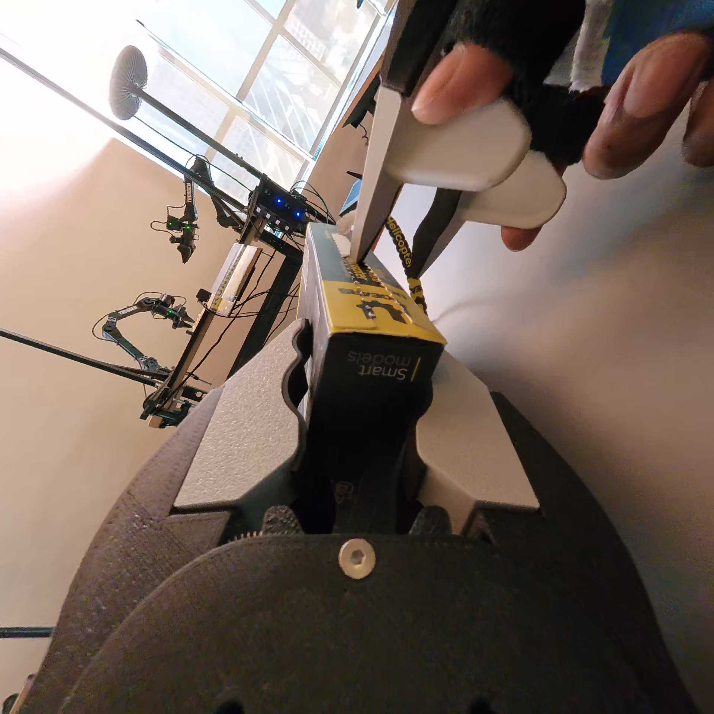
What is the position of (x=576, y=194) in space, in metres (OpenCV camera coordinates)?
(0.117, -0.087, 0.160)

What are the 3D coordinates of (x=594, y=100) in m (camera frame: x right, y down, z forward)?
(0.091, -0.098, 0.115)

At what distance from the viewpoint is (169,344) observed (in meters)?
2.207

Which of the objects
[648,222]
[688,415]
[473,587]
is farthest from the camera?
[648,222]

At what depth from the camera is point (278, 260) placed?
7.883 feet

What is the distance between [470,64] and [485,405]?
0.099m

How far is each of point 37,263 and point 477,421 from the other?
9.131ft

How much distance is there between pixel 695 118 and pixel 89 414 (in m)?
2.802

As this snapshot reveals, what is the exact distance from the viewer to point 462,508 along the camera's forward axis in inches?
2.51

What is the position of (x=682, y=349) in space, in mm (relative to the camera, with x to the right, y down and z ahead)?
(108, -3, 99)

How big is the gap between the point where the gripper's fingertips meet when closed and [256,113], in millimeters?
3054

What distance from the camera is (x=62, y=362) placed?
6.466ft

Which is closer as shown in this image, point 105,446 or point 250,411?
point 250,411

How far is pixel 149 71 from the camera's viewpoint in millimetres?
2106

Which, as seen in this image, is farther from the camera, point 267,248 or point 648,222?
point 267,248

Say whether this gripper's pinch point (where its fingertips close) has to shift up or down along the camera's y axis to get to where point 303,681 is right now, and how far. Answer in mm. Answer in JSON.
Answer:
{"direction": "down", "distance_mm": 58}

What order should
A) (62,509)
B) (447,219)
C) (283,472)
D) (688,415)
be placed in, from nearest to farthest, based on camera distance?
(283,472) → (688,415) → (447,219) → (62,509)

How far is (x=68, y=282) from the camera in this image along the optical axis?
194.9 centimetres

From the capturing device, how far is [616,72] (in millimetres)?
100

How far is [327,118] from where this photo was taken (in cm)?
266.0

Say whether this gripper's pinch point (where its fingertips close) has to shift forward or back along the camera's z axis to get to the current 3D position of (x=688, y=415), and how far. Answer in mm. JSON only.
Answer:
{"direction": "back", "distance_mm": 61}

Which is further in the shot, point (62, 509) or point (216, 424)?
point (62, 509)

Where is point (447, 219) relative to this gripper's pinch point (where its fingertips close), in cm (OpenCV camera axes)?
(4.8, -5.7, 0.8)

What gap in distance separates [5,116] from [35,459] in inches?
82.58

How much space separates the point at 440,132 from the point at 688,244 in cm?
10.0

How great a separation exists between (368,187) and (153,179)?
2.695m

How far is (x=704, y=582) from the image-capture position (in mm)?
77
